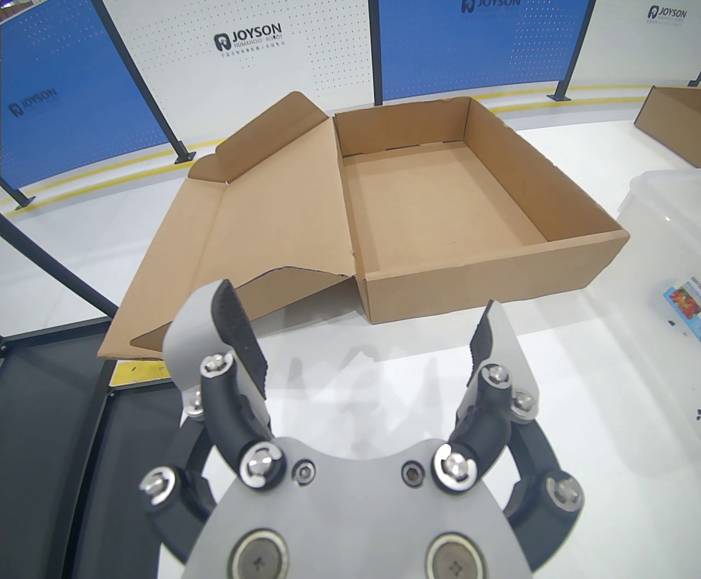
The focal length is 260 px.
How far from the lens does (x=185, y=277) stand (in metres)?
0.306

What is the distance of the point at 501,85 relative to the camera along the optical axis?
1.759 meters

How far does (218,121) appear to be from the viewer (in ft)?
5.371

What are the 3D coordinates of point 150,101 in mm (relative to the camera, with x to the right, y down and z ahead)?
(-1132, -1083, 1410)

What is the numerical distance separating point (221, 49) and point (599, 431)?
2.062 m

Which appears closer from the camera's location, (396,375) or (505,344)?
(505,344)

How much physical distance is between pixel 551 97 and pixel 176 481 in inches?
109.86

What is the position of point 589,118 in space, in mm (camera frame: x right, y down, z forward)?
(1646, -1172, 1625)

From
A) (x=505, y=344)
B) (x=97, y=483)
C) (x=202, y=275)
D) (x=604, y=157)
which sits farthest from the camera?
(x=97, y=483)

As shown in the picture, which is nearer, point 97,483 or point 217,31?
point 97,483

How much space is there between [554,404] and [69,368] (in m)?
0.736

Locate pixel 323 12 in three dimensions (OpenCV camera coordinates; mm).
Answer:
(-133, -1522, 1339)

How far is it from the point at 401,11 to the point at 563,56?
1.205 m

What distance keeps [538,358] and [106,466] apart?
2.924 ft

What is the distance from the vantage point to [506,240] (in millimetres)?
289

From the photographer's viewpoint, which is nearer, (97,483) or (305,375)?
(305,375)

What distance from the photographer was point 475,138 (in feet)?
1.257

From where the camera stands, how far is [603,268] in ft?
0.696

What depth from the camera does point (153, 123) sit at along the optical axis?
1.494 meters

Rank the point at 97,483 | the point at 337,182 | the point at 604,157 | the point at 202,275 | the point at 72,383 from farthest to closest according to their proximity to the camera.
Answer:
the point at 97,483 → the point at 72,383 → the point at 604,157 → the point at 202,275 → the point at 337,182

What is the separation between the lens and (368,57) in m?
1.539

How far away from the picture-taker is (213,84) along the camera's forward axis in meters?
1.477

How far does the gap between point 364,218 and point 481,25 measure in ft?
6.657
